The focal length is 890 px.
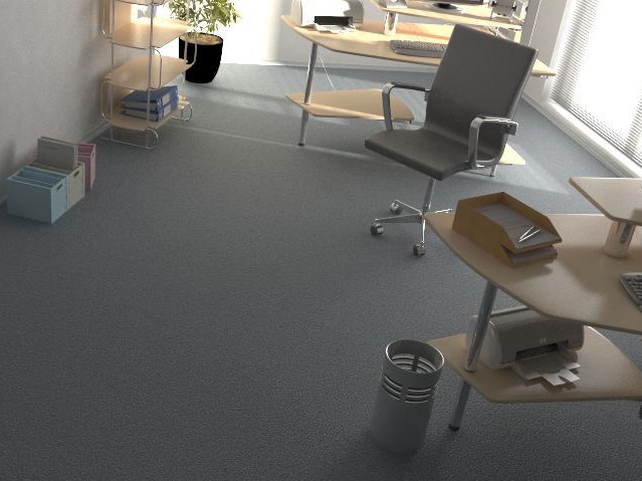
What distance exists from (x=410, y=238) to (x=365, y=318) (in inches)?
35.7

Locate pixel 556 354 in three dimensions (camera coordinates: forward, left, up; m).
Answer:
(3.45, -0.89, -0.44)

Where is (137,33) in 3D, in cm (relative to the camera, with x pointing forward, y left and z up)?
(534, 110, 124)

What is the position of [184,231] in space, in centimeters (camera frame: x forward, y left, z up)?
(455, 70, 5)

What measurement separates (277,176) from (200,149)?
57cm

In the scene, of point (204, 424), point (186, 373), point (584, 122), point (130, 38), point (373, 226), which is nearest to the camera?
point (204, 424)

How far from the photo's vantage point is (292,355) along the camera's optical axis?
371 cm

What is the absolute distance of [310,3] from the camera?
5.53m

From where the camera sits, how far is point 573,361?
3423 millimetres

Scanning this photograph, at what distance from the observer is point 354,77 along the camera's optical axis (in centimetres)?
723

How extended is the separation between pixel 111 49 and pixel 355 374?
290 cm

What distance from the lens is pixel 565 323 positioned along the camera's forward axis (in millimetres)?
3430

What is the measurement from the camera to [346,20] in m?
5.68

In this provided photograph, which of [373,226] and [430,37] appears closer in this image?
[373,226]

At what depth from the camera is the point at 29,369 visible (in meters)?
3.38

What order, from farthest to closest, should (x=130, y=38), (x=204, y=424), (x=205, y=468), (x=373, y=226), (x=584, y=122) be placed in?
(x=584, y=122)
(x=130, y=38)
(x=373, y=226)
(x=204, y=424)
(x=205, y=468)

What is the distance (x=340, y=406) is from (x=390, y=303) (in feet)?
2.80

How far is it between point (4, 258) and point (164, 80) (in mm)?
1777

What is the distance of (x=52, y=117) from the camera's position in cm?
493

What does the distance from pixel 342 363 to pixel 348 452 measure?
1.82 feet

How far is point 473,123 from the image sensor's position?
4.28 meters

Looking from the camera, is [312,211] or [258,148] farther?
[258,148]

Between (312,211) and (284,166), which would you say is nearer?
(312,211)
